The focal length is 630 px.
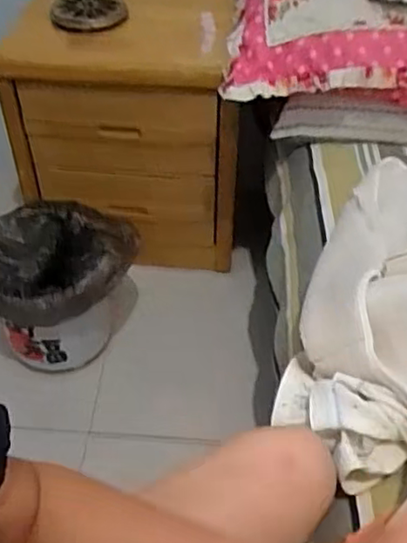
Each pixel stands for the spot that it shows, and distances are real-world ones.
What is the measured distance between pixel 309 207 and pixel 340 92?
7.30 inches

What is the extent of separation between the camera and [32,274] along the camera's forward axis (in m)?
1.168

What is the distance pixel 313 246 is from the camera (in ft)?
3.530

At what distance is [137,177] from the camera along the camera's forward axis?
1.395m

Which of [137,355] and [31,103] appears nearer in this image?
[31,103]

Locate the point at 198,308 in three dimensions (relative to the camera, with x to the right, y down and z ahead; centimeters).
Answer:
(-1.3, 9.2, 152.8)

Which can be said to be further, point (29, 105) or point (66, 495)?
point (29, 105)

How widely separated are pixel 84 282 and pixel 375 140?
22.06 inches

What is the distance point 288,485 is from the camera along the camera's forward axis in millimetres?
537

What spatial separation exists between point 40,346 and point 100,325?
12.9 centimetres

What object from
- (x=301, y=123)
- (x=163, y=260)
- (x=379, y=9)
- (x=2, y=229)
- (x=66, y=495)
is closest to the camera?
(x=66, y=495)

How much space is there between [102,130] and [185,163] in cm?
18.3

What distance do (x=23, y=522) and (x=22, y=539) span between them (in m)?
0.013

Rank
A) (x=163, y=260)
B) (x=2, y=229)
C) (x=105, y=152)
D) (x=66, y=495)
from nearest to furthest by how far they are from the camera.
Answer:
(x=66, y=495), (x=2, y=229), (x=105, y=152), (x=163, y=260)

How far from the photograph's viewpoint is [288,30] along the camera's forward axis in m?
1.021

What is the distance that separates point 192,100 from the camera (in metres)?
1.217

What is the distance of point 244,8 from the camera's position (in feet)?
3.905

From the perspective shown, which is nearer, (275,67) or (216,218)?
(275,67)

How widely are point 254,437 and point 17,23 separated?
3.914 ft

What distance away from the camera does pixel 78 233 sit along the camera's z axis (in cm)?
129.6

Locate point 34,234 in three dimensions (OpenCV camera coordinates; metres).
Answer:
(-0.337, -0.073, 1.260)

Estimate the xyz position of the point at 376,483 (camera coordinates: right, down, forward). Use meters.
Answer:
(0.180, 0.220, 0.638)

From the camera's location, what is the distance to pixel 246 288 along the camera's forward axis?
1531mm
